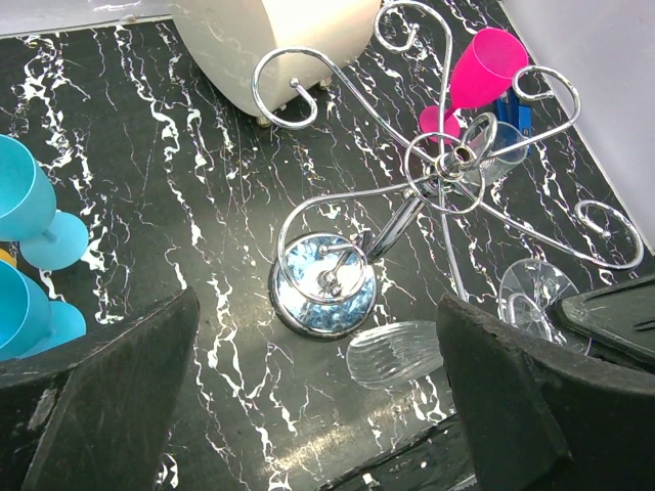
1. Q: distance between the surface at [509, 459] and the surface at [194, 39]?
1) 15.0 centimeters
2) 59.5 centimeters
3) 29.9 centimeters
2
2. Depth of the surface at [251, 122] from the viewer?
1) 59.7 centimeters
2) 39.8 centimeters
1
3. If you measured straight from the surface at [564, 213] to the surface at [187, 329] with a ruler, what would you get?
1) 121.0 centimeters
2) 42.6 centimeters
3) 204.1 centimeters
4) 71.8 centimeters
4
4. Please report the distance between the lens and the surface at [507, 179].
1) 67.4 centimeters
2) 144.0 centimeters
1
